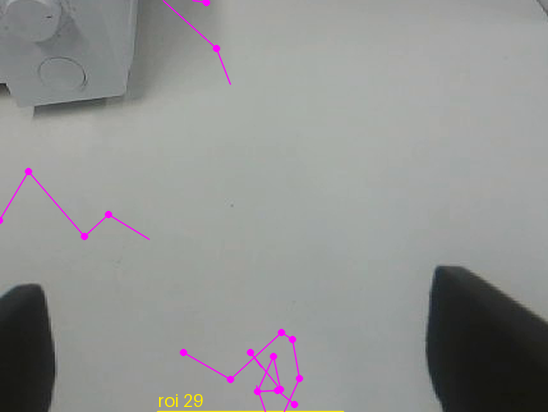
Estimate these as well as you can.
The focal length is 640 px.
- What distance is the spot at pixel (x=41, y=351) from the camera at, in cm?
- 12.1 centimetres.
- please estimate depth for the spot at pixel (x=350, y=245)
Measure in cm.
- 41.7 centimetres.
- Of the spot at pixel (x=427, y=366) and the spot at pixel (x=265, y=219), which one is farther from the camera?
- The spot at pixel (x=265, y=219).
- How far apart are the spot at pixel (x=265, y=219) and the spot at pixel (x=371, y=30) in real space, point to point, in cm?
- 22.0 centimetres.
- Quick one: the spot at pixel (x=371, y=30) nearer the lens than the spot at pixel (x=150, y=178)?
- No.
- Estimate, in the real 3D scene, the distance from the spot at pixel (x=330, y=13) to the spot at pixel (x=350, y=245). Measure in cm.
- 24.8 centimetres.
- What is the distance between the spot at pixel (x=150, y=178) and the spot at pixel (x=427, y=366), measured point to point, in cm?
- 36.0 centimetres.
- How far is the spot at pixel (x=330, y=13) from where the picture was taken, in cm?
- 56.8 centimetres.
